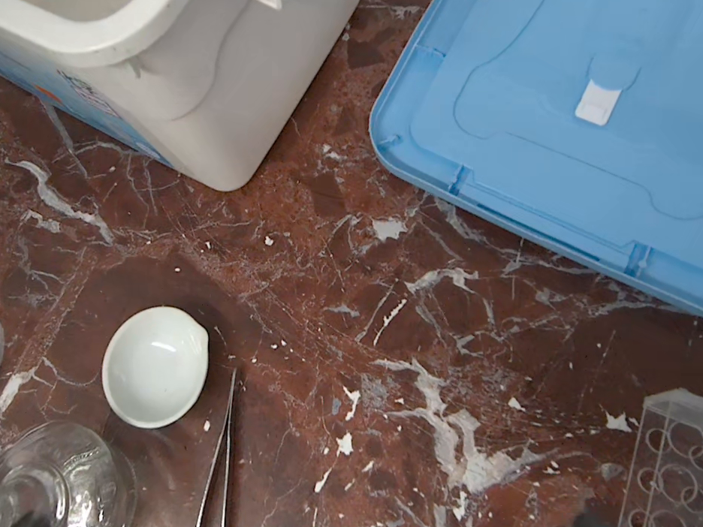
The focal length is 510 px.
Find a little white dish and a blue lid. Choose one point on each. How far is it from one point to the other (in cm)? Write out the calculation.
Little white dish: at (157, 353), depth ≈ 31.0 cm
Blue lid: at (632, 90), depth ≈ 31.6 cm
Difference in the image plane ≈ 33.1 cm
Depth difference = 31.6 − 31.0 = 0.6 cm
Straight-line distance = √(difference in the image plane² + depth difference²) = √(33.1² + 0.6²) = 33.1 cm
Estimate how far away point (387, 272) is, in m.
0.315
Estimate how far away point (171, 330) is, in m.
0.309
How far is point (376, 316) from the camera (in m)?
0.307
